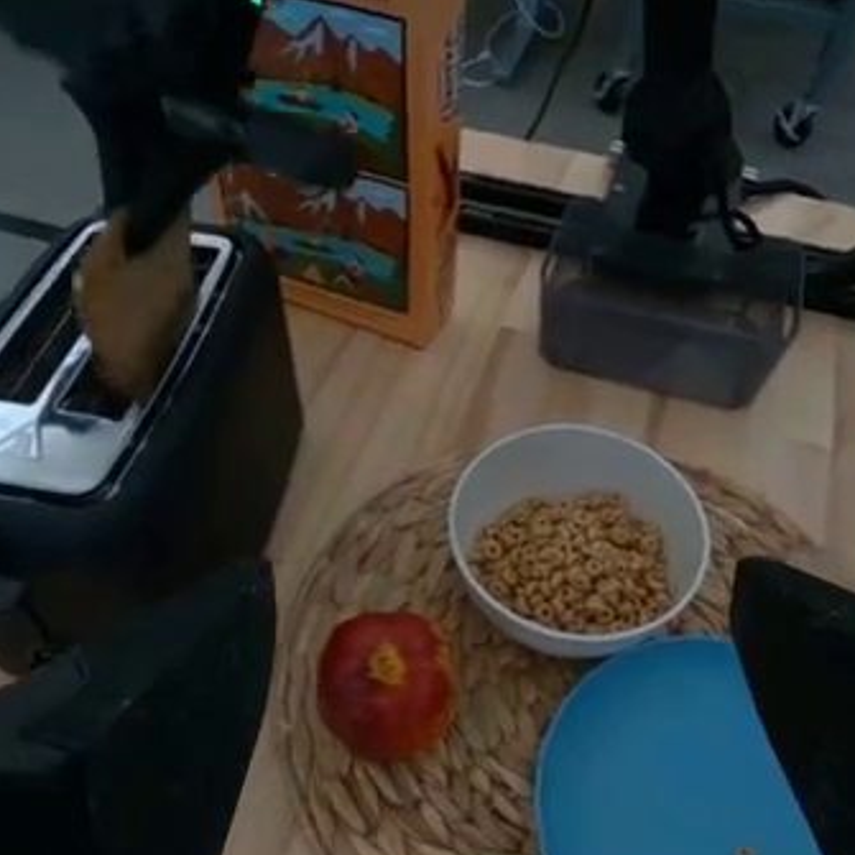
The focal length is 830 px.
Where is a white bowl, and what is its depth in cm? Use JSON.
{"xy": [560, 460], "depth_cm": 54.6}
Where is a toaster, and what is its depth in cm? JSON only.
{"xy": [72, 498], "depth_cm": 36.3}
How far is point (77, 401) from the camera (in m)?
0.398
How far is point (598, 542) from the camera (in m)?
0.506
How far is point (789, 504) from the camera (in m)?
0.606
